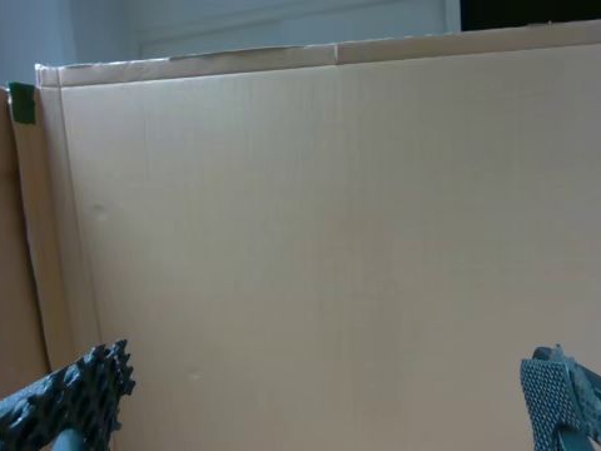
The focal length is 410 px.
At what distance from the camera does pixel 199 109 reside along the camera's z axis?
0.690 meters

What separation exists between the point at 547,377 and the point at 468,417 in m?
0.696

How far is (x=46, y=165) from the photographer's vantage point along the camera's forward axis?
738mm

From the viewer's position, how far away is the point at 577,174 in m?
0.592

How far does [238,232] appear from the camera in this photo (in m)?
0.705

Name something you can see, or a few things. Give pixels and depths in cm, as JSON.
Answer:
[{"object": "cardboard wall", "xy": [362, 188], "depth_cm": 65.5}]

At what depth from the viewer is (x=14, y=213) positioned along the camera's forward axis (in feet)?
2.232

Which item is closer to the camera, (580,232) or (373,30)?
(580,232)

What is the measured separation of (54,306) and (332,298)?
49.2cm

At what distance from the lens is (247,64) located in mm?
667

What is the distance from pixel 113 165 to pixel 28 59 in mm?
1953

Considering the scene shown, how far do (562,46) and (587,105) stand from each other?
9.6 centimetres

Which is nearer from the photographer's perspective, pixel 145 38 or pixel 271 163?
pixel 271 163

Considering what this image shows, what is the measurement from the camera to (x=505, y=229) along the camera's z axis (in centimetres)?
62.1

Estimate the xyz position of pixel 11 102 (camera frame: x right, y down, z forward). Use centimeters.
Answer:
(-46.7, -20.0, 68.4)

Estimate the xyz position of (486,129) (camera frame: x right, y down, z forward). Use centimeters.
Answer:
(28.8, -14.8, 60.9)

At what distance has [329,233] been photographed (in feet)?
2.211

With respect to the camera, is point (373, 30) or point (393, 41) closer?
point (393, 41)
